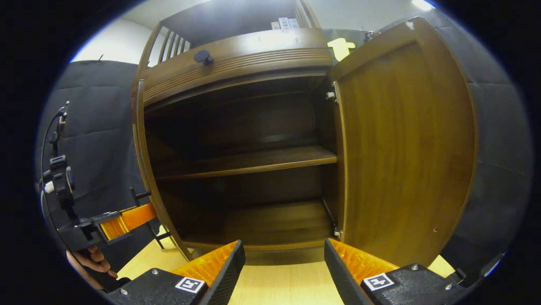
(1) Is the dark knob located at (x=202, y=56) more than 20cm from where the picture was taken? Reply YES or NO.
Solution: YES.
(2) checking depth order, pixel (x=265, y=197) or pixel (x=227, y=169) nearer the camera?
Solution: Pixel (x=227, y=169).
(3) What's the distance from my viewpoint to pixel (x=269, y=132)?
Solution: 71.4cm.
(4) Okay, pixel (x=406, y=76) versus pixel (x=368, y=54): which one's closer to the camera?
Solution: Pixel (x=406, y=76).
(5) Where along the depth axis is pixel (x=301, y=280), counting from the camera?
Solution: 34.3cm.
